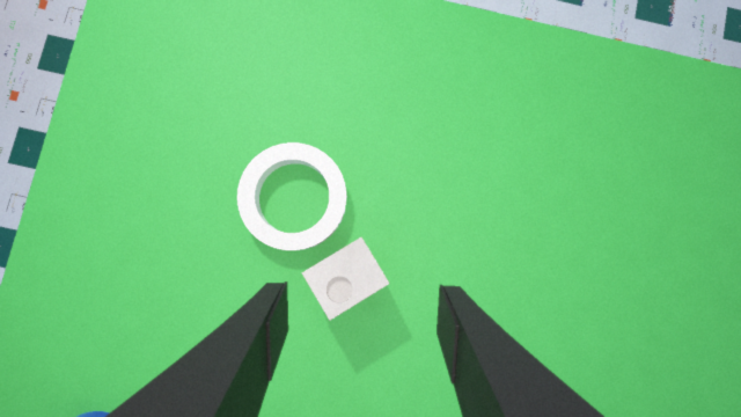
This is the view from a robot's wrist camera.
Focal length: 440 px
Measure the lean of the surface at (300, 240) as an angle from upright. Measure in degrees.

90 deg.

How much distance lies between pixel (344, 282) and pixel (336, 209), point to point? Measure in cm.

8.0 cm.

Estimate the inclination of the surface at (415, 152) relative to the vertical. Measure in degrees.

90 deg.

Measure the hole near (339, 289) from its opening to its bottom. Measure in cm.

0.5 cm.

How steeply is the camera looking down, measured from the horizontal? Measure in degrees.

84 deg.

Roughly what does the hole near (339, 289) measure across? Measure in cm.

2.4 cm.

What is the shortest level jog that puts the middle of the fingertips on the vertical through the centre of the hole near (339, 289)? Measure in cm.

2.2 cm.

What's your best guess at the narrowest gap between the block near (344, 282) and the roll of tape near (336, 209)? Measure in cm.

1.8 cm.

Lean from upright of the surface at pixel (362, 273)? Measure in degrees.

90 deg.

